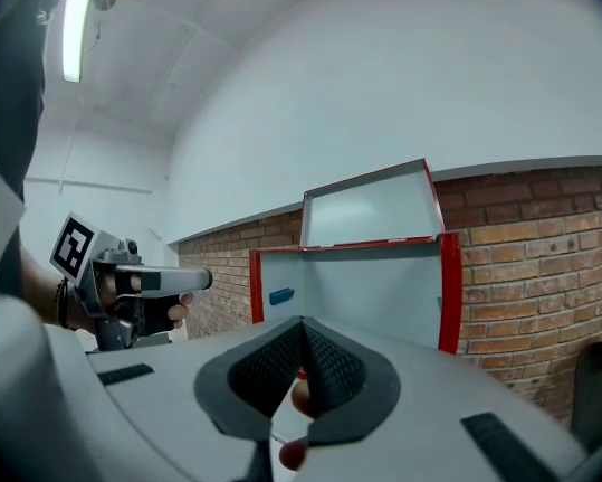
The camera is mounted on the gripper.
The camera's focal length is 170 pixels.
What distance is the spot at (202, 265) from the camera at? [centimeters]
140 centimeters

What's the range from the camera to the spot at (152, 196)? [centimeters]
183 centimeters

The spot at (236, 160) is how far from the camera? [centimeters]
84 centimeters

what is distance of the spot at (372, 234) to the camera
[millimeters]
399 millimeters

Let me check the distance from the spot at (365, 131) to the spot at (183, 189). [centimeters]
169 centimeters

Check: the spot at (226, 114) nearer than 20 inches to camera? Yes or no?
No

